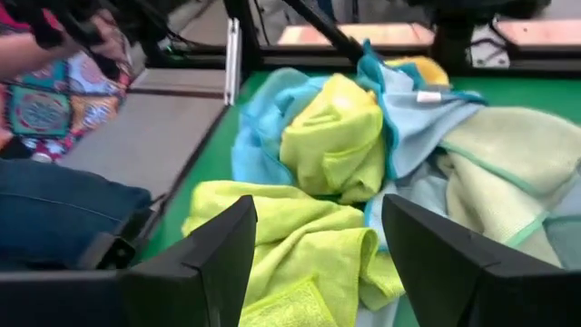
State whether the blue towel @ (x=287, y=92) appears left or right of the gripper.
The blue towel @ (x=287, y=92) lies to the gripper's left.
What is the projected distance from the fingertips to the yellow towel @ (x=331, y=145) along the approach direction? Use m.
Only counting the approach direction, the yellow towel @ (x=331, y=145) is forward of the fingertip plane by 0.209 m.
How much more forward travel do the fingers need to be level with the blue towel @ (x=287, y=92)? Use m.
For the fingertips to be even with the blue towel @ (x=287, y=92), the arm must advance 0.307 m.
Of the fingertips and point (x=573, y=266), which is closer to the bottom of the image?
Point (x=573, y=266) is nearer the bottom of the image than the fingertips.
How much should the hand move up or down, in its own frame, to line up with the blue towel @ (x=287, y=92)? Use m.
In the wrist camera image, the vertical offset of the blue towel @ (x=287, y=92) from the gripper's pointing line is 0.007 m up.
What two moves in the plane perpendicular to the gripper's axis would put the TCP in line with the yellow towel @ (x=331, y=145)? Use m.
The sideways and vertical offset from the gripper's axis to the yellow towel @ (x=331, y=145) is 0.033 m right and 0.037 m down.
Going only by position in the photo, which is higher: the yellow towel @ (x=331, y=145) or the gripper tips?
In the photo, the yellow towel @ (x=331, y=145) appears higher than the gripper tips.
